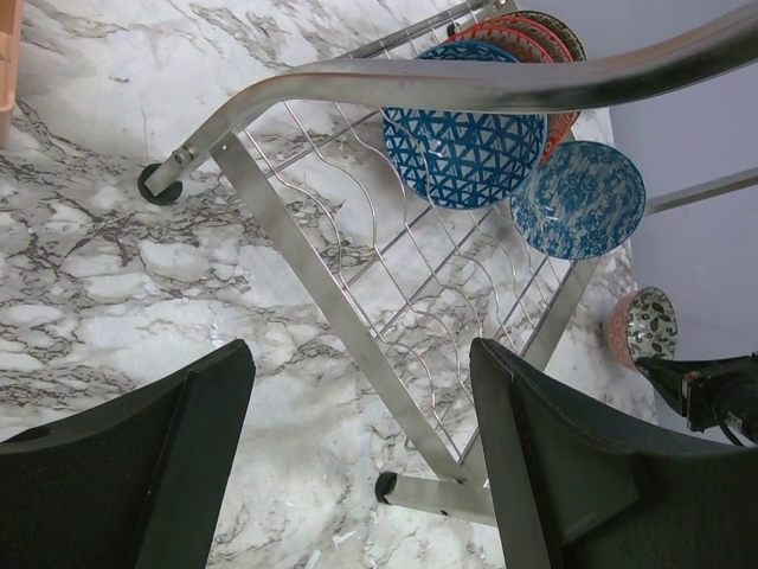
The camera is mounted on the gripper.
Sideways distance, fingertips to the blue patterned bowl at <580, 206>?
0.207 m right
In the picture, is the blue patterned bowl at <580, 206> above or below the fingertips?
above
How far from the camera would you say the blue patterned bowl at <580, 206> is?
around 0.462 m
